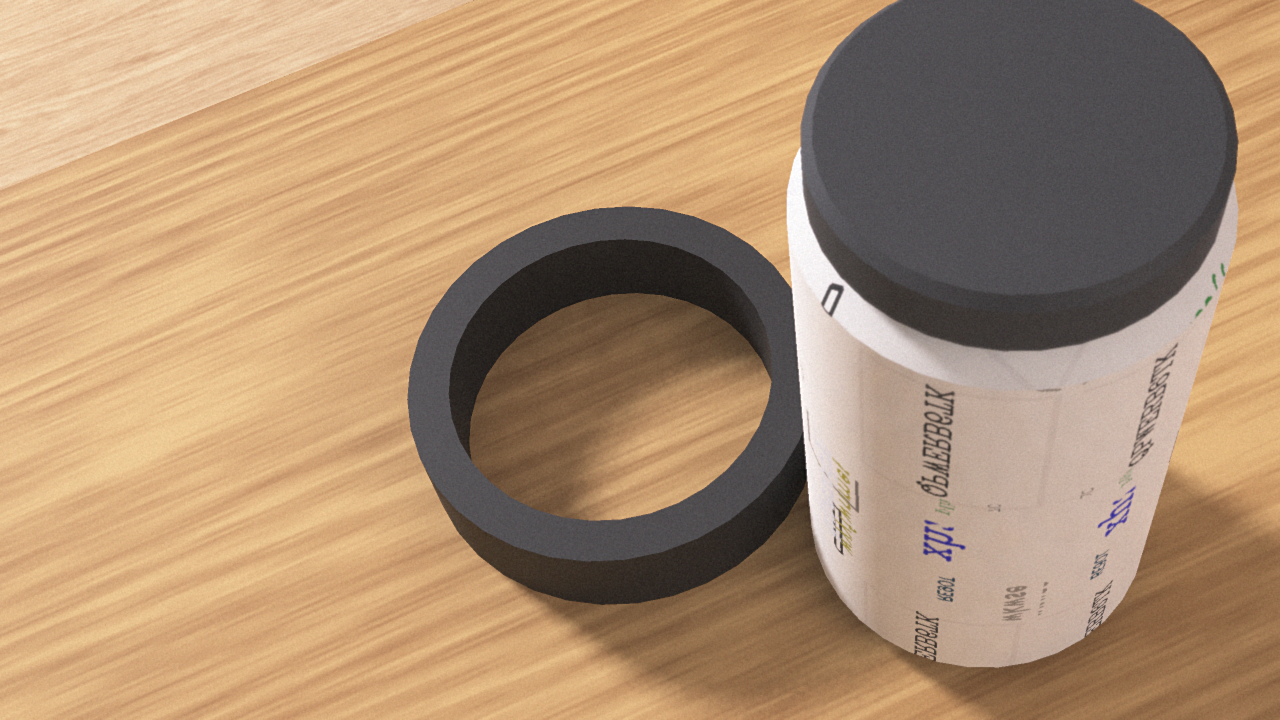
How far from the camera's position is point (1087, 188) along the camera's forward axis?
0.269 meters

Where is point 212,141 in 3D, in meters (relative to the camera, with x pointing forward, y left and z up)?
(0.488, 0.120, 0.061)

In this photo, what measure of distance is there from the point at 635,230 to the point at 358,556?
0.338 feet

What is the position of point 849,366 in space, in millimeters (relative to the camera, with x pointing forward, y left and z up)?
(294, -35, -1)

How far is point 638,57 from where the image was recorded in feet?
1.593

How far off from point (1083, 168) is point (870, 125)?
1.35 inches

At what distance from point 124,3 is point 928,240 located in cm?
170.5

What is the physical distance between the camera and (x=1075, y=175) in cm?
27.1

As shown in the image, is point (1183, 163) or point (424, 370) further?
point (424, 370)

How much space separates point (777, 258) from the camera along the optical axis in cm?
44.5

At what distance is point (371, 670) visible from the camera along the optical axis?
1.311ft

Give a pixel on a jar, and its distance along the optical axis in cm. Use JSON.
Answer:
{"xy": [1002, 309], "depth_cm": 26.2}

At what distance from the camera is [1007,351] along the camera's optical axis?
274mm

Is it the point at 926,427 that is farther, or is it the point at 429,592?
the point at 429,592

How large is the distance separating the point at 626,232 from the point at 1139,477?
0.152 meters

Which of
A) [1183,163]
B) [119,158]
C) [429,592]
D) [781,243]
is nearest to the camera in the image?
[1183,163]

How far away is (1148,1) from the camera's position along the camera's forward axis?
1.556ft

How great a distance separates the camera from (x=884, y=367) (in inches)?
11.17
